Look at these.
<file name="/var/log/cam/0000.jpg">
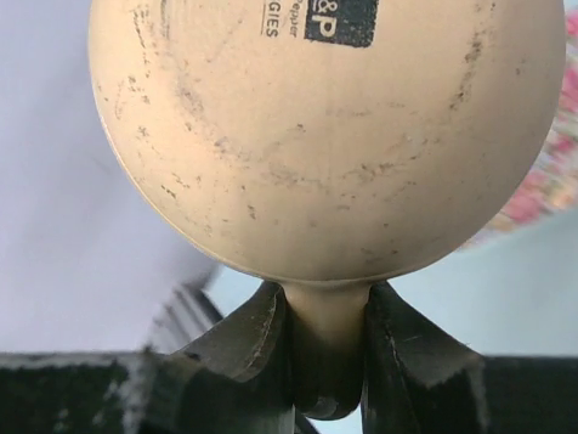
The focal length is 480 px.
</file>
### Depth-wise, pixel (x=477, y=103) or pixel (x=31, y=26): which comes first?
Pixel (x=477, y=103).

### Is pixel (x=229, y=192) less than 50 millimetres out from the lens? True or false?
False.

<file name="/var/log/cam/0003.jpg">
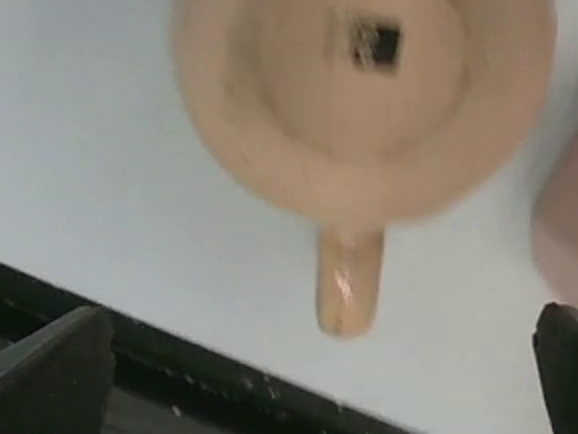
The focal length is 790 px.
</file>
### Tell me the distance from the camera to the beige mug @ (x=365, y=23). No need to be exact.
171 millimetres.

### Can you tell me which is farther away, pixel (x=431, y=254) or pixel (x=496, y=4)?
Pixel (x=431, y=254).

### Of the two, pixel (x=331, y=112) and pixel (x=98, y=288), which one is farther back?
Pixel (x=98, y=288).

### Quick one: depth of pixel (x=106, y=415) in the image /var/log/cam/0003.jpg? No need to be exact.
298 millimetres.

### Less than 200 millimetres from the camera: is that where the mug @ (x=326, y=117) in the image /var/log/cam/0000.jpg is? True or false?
True.

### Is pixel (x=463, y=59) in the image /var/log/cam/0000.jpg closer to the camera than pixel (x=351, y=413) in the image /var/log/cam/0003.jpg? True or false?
True.

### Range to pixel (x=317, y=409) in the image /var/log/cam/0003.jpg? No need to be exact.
297 millimetres.

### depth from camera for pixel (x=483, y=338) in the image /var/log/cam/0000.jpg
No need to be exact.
396 millimetres.

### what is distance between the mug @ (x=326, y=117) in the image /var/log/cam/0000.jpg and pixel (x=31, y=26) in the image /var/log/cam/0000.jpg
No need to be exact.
638 millimetres.

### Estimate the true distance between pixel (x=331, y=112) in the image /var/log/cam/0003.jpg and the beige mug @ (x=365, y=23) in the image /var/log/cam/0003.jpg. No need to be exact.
21 millimetres.

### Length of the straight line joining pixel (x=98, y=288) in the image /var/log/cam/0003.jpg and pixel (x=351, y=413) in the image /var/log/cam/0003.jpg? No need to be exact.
105 millimetres.

